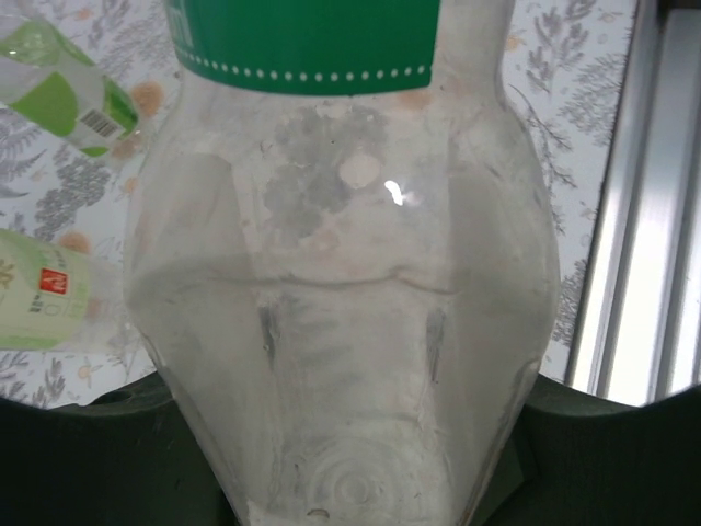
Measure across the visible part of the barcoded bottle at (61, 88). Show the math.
Actual span ≈ 5.8 cm
Edges: (33, 121), (88, 57)
Span in pixels = √((88 - 33)² + (121 - 57)²) = 84 px
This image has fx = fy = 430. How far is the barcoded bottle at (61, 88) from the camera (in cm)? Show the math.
Depth = focal length × actual span / span in pixels = 430 × 5.8 / 84 = 29.7 cm
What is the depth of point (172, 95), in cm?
36.9
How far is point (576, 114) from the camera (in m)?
0.285
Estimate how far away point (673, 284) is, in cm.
24.7
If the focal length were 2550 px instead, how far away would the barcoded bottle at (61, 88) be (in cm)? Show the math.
Depth = focal length × actual span / span in pixels = 2550 × 5.8 / 84 = 176.1 cm
